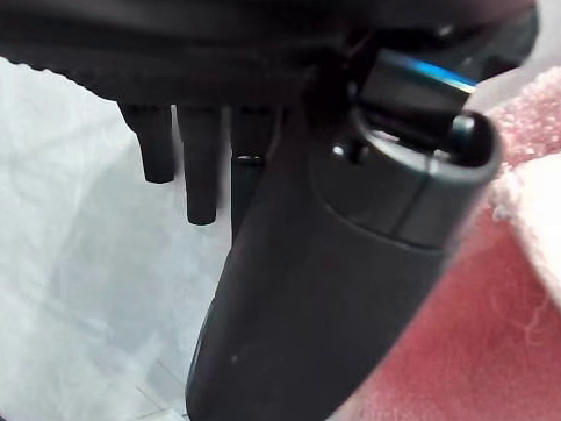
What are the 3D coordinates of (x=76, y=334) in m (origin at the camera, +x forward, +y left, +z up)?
(0.299, 0.184, -0.112)

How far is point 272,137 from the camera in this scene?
12.4cm

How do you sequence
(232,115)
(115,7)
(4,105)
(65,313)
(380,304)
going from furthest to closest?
(65,313) → (4,105) → (232,115) → (380,304) → (115,7)

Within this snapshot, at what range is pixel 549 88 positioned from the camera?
0.335 feet

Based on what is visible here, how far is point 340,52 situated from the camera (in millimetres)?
50

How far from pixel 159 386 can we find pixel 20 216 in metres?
0.18

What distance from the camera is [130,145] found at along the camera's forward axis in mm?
176

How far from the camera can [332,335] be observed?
7.1 centimetres

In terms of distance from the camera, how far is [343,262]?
6.2 centimetres

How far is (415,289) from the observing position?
63 mm

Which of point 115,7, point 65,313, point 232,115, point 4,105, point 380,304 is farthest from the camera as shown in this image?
point 65,313

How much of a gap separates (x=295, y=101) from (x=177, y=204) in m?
0.14

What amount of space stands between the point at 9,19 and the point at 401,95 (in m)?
0.06

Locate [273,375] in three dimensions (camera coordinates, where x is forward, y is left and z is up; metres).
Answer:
(0.082, 0.002, -0.038)

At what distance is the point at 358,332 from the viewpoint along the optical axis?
69 mm

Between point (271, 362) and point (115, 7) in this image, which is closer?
point (115, 7)

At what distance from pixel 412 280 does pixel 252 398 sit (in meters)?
0.05

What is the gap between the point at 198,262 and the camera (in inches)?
8.04

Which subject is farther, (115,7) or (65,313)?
(65,313)

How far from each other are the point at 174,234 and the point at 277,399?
5.19 inches

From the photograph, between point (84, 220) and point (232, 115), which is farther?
point (84, 220)

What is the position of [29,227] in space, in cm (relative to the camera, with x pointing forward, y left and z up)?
(24.2, 18.6, -1.3)
